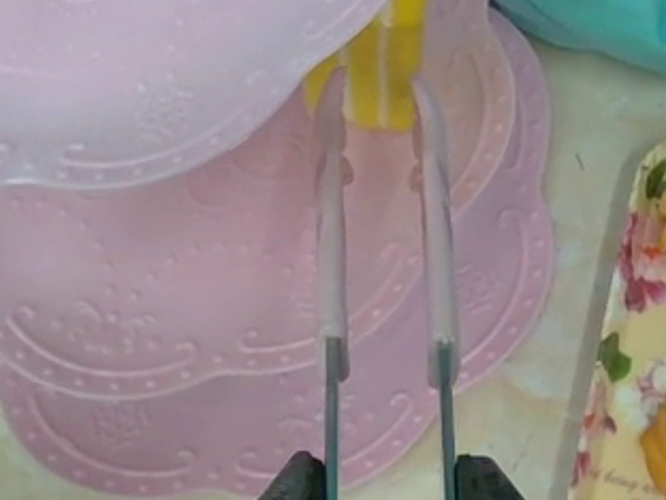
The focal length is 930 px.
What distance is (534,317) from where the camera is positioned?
35.0 centimetres

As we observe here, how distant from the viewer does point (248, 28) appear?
18.7 centimetres

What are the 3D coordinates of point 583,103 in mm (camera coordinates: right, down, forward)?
(108, -62, 394)

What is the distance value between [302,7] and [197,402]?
0.217m

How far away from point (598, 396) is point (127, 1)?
0.234 metres

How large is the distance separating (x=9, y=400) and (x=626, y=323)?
0.244 metres

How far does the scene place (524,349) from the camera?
36.5 centimetres

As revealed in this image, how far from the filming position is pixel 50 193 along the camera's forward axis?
28.7cm

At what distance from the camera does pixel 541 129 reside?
0.372 metres

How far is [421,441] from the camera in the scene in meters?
0.359

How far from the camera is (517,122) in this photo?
37.4 centimetres

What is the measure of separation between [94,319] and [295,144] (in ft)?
0.259

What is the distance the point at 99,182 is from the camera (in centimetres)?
17.4

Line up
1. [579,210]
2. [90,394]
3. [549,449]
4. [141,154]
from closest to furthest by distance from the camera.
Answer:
[141,154] < [90,394] < [549,449] < [579,210]

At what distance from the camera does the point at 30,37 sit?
0.640 feet

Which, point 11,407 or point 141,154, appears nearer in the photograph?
point 141,154

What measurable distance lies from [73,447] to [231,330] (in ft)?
0.409

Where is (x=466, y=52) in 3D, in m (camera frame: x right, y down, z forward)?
(0.041, -0.059, 0.284)

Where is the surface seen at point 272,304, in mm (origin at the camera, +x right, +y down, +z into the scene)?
(-17, 16, 274)

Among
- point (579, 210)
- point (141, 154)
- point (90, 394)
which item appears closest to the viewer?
point (141, 154)

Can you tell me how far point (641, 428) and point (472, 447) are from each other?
0.218 feet

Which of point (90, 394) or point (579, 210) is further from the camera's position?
point (579, 210)

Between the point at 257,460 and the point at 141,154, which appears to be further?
the point at 257,460
